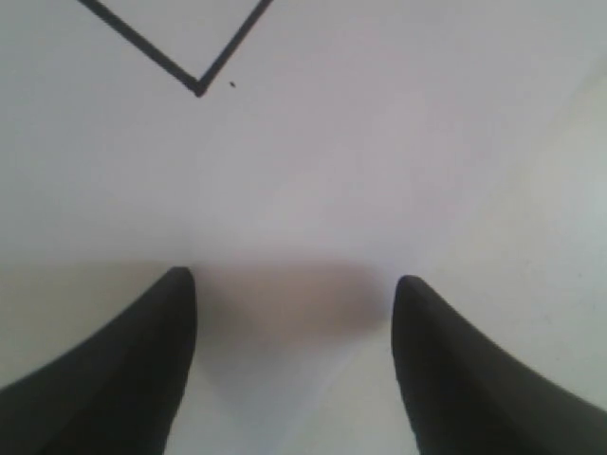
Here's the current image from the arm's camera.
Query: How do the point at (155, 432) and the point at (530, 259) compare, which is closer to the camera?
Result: Closer: the point at (155, 432)
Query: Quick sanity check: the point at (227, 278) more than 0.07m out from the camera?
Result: Yes.
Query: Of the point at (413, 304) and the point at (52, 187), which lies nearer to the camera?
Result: That would be the point at (413, 304).
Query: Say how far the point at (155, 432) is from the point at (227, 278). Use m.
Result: I'd say 0.054m.
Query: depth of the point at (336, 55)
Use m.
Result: Looks like 0.136m.
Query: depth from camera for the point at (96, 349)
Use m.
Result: Somewhere near 0.080m.
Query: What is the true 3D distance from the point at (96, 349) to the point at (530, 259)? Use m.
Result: Best guess: 0.125m.
